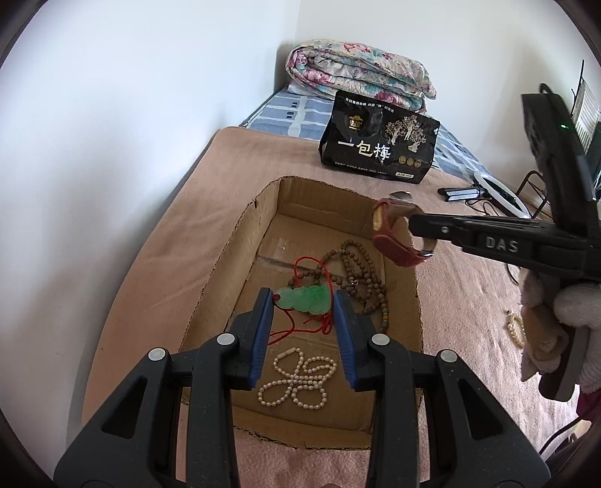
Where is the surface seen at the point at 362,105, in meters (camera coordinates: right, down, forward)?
(0.108, -0.235, 0.356)

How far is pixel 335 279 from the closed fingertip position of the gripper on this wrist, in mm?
127

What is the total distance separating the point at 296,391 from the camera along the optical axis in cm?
16.4

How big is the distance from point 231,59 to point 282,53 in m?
0.67

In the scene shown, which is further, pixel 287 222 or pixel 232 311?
pixel 287 222

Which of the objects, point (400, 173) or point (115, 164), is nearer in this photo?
point (115, 164)

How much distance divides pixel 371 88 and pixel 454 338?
3.466 ft

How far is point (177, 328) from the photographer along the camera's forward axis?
0.616 ft

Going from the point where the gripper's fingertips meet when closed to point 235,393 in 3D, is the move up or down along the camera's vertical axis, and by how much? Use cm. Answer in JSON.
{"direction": "down", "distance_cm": 9.6}

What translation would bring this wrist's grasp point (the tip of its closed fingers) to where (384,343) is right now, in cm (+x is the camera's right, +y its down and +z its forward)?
(3.0, 0.4, -5.6)

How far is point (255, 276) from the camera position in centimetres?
24.2

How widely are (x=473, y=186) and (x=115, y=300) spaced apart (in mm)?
792

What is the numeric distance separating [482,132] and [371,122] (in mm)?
1703

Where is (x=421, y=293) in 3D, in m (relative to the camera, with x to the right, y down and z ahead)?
(0.153, 0.072, 0.262)

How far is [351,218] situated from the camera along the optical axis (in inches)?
11.57

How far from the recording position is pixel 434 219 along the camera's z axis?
6.00 inches

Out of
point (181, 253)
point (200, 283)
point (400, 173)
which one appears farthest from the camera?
point (400, 173)

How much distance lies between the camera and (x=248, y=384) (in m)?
0.06

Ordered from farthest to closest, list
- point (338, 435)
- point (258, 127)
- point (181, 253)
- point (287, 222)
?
point (258, 127)
point (287, 222)
point (181, 253)
point (338, 435)

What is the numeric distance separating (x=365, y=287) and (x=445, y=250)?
180 millimetres

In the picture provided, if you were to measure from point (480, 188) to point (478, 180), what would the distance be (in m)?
0.08

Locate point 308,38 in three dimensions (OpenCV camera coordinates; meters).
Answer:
(0.041, -1.214, 1.029)

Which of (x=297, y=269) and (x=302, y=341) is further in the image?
(x=297, y=269)

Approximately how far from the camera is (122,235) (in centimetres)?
22.3

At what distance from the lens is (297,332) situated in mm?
206

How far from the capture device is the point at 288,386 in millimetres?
167

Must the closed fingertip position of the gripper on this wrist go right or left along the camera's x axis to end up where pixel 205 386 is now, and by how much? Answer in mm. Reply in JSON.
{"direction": "left", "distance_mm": 28}
